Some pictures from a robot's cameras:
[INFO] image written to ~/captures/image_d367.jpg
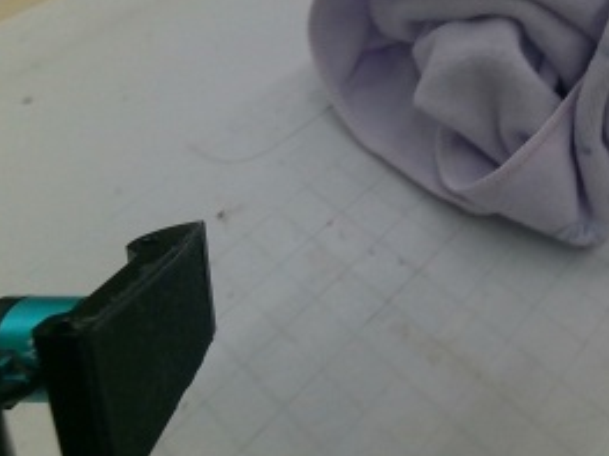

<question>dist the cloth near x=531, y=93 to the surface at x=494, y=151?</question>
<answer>~3.2 cm.</answer>
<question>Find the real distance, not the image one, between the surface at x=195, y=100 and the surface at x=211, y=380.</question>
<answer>~16.6 cm.</answer>
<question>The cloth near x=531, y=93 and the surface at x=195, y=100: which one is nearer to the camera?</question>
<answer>The cloth near x=531, y=93.</answer>
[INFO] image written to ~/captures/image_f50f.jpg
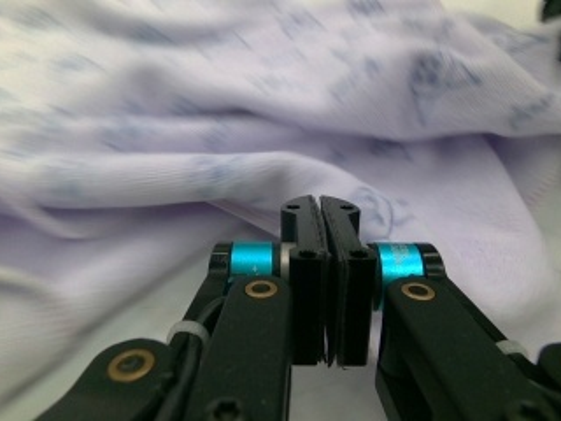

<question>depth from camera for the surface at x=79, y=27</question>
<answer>~27.2 cm.</answer>
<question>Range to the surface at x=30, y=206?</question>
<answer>~16.6 cm.</answer>
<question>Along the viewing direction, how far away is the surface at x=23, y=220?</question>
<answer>~16.6 cm.</answer>
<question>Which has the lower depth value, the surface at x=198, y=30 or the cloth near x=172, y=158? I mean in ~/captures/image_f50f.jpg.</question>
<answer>The cloth near x=172, y=158.</answer>
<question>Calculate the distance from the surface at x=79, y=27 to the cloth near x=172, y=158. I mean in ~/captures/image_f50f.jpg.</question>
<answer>~17.5 cm.</answer>
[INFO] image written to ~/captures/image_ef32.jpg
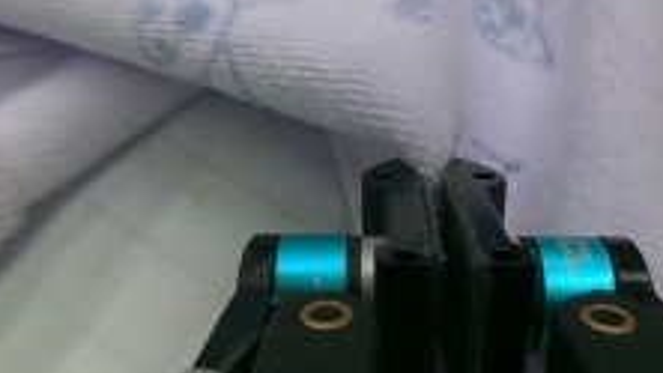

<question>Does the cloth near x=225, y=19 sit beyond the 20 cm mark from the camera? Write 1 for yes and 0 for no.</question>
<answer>0</answer>
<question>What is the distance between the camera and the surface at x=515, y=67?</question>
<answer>~13.5 cm.</answer>
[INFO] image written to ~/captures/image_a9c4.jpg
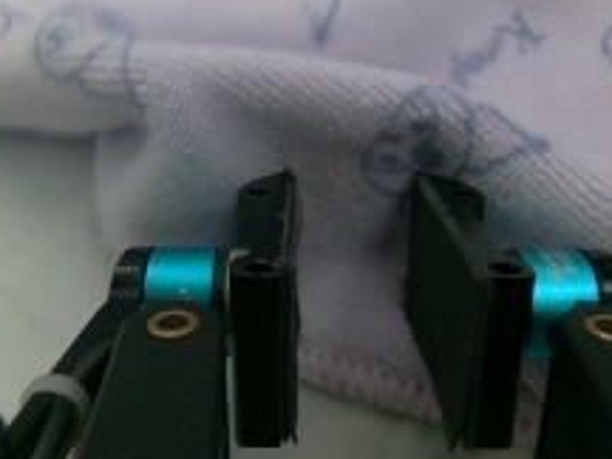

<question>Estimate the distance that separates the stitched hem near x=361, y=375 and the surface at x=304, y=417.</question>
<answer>~1.9 cm.</answer>
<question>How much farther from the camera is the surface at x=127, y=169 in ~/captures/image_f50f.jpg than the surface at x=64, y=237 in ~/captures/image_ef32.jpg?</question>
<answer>3.4 cm.</answer>
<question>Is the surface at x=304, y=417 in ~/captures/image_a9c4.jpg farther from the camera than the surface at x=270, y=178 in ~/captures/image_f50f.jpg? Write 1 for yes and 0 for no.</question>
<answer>0</answer>
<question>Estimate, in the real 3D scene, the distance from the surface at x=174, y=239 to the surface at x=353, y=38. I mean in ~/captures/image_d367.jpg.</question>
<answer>~20.5 cm.</answer>
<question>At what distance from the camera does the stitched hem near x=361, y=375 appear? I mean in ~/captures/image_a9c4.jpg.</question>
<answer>~9.0 cm.</answer>
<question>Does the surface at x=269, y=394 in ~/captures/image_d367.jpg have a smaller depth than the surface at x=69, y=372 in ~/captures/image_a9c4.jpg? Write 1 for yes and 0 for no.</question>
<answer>0</answer>
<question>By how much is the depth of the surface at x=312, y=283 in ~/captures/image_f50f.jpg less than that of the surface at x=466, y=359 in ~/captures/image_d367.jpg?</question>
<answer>10.9 cm.</answer>
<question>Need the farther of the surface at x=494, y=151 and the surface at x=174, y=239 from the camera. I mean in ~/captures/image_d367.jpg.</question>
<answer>The surface at x=494, y=151.</answer>
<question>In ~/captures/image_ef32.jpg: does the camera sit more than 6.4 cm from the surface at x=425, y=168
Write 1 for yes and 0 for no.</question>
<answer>1</answer>
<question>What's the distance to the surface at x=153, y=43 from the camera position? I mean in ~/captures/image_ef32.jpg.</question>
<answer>~13.0 cm.</answer>
